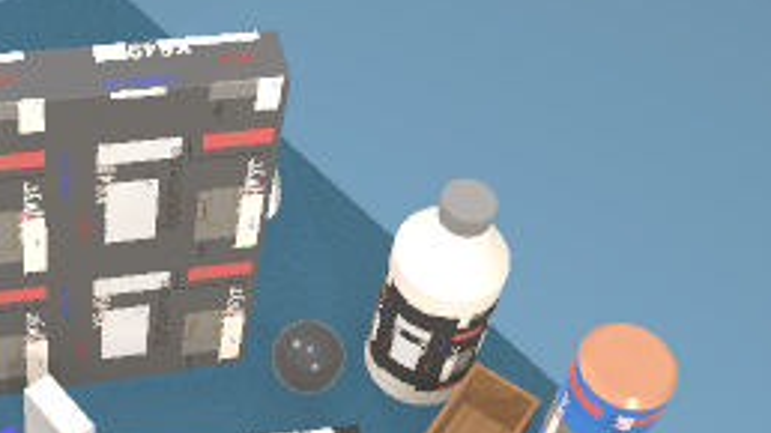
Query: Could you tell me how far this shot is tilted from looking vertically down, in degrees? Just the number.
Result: 39
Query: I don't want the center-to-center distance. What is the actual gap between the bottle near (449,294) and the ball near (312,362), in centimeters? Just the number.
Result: 1.8
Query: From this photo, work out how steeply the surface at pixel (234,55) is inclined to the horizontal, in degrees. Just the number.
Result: 0
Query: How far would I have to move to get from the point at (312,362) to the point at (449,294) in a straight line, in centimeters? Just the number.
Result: 10.0
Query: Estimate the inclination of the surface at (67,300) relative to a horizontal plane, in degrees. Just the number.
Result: 90
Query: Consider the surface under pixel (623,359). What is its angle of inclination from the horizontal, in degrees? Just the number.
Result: 0
